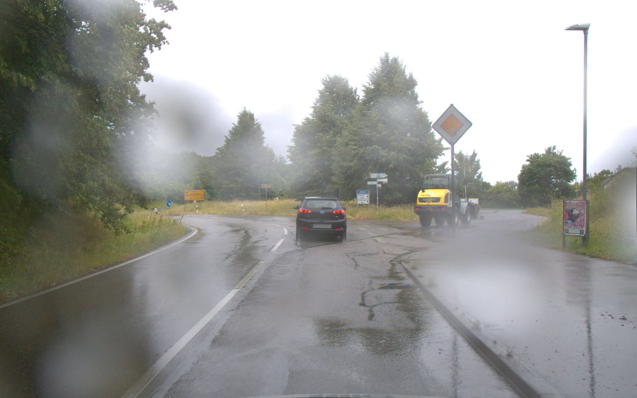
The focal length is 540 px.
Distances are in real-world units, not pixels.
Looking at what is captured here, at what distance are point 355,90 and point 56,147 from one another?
42.6 m

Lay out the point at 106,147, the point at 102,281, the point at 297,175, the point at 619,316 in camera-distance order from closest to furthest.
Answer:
the point at 619,316
the point at 102,281
the point at 106,147
the point at 297,175

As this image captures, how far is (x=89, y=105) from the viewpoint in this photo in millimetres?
11419

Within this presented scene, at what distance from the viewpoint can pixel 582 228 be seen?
44.4 ft

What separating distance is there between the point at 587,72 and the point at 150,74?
1350cm

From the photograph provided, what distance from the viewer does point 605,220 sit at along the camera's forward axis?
51.0 feet

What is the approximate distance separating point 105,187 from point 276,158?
180ft

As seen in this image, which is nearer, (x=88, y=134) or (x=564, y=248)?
(x=88, y=134)

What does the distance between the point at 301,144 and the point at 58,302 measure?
142ft

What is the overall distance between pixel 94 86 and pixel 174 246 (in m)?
7.17

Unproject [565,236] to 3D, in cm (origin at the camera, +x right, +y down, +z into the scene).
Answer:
(679, 110, 1505)

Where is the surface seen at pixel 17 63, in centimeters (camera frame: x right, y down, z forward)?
(-518, -213, 906)

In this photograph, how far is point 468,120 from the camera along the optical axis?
11.0 metres

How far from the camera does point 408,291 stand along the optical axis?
29.8 ft

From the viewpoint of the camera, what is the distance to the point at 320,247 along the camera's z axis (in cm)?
1597

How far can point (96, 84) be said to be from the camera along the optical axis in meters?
9.72

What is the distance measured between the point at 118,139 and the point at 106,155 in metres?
2.07

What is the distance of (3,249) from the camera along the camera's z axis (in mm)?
12065

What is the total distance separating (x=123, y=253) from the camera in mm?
13577

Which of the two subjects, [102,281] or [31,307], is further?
[102,281]

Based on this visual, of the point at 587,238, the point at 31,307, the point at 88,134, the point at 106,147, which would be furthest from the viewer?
the point at 106,147

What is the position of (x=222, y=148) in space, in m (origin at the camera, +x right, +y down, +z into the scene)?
(-12.91, -5.75, 68.05)

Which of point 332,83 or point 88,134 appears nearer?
point 88,134
